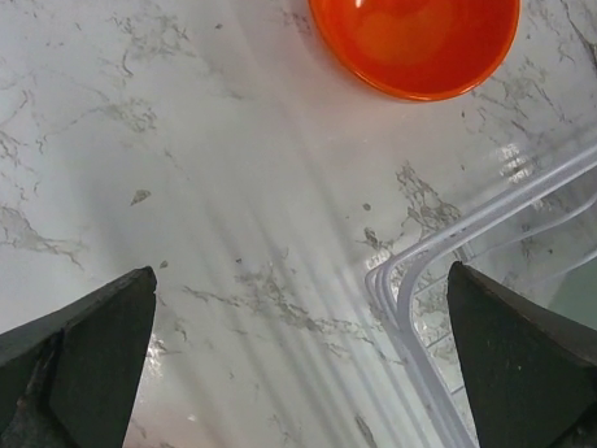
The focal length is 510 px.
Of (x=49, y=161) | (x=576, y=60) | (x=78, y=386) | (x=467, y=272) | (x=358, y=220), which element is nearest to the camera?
(x=78, y=386)

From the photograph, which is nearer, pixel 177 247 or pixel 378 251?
pixel 177 247

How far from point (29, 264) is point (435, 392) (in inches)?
9.29

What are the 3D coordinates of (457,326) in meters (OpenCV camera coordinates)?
(0.043, 0.028, 0.138)

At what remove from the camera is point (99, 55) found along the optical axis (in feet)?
0.875

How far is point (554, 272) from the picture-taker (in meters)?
0.321

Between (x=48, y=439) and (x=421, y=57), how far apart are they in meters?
0.252

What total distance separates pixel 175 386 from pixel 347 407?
0.096m

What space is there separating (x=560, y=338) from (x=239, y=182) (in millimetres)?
211

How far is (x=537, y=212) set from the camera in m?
0.319

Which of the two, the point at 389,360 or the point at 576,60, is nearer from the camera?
the point at 389,360

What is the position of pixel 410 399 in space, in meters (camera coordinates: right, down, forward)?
(0.066, 0.103, 0.299)

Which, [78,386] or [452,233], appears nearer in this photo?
[78,386]

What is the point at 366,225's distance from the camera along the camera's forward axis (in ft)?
0.969

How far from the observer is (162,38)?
274mm

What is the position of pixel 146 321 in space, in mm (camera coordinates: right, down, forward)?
(-42, 27, 141)

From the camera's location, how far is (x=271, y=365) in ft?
0.927

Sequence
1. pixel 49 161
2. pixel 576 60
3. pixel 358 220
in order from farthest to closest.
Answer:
pixel 576 60 → pixel 358 220 → pixel 49 161

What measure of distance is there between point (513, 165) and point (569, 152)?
4.3 centimetres

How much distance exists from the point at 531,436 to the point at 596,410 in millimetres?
25

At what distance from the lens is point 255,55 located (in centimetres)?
28.4

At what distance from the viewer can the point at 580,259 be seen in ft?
1.064

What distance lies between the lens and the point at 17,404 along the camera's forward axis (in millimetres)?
80
